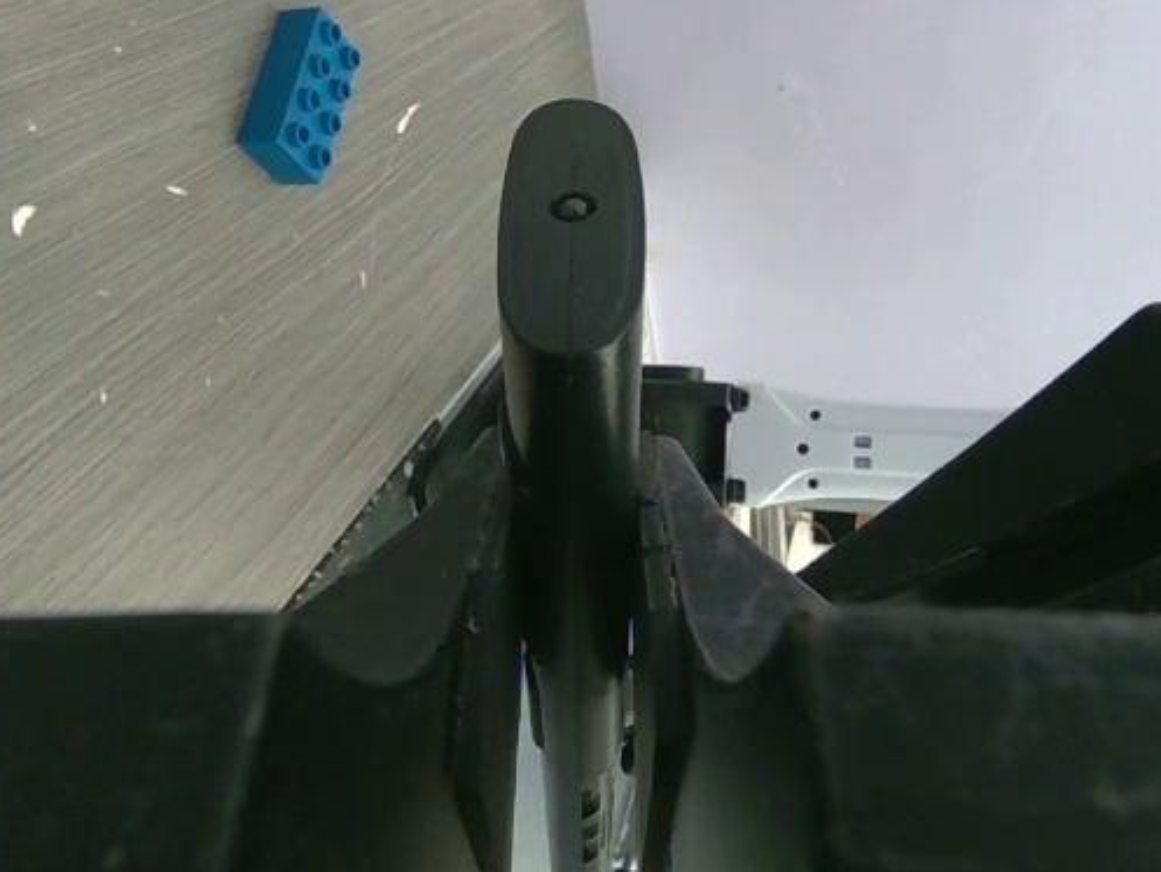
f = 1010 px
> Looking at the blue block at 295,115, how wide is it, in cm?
About 4 centimeters.
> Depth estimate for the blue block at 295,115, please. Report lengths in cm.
It's roughly 39 centimeters from the lens.
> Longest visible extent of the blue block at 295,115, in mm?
I'd guess 68 millimeters.
